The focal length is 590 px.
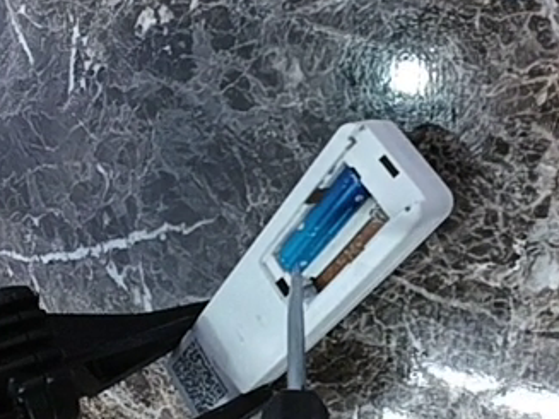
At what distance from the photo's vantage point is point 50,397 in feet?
0.372

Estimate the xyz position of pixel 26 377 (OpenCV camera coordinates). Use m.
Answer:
(-0.054, 0.036, 0.114)

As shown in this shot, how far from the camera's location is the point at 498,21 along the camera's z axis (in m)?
0.154

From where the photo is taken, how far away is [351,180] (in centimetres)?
16.3

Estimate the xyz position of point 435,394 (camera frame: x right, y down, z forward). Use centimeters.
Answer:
(5.1, 6.1, 18.4)

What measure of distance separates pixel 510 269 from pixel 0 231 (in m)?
0.367

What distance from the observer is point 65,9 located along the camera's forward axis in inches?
12.08

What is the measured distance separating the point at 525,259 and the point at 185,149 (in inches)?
5.87

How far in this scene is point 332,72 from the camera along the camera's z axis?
19.4 centimetres

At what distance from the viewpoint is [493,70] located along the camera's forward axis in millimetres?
158

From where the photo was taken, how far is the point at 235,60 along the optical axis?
22.3cm

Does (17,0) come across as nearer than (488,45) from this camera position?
No

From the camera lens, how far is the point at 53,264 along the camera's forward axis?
349mm

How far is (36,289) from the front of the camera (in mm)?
374

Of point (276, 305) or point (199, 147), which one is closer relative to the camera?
point (276, 305)

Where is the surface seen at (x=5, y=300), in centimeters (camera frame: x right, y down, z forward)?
(-6.1, 2.0, 12.0)

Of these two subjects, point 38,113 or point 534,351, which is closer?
point 534,351

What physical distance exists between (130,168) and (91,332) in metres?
0.101

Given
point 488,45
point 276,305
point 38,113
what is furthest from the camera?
point 38,113

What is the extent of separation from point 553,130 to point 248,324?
4.66 inches

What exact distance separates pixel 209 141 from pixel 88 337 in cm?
9.3

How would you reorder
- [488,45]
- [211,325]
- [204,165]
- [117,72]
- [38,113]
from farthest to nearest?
1. [38,113]
2. [117,72]
3. [204,165]
4. [211,325]
5. [488,45]

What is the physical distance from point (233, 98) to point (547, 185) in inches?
4.92
